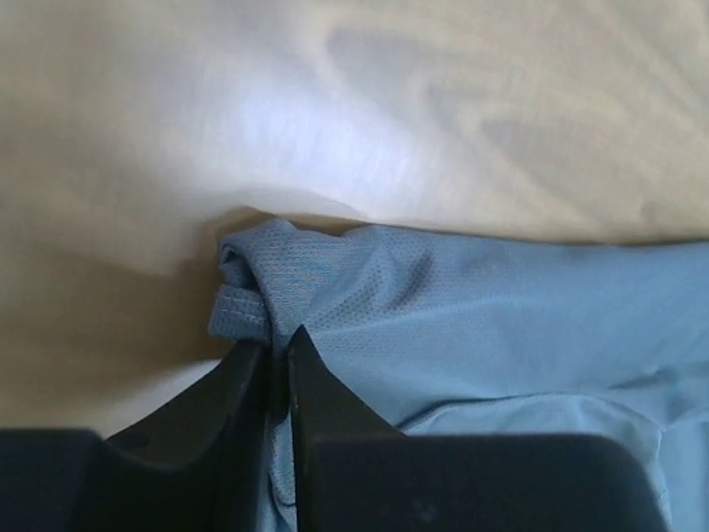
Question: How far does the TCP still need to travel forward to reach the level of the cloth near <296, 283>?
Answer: 0.7 cm

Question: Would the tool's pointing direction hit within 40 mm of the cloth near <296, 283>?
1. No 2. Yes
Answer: 2

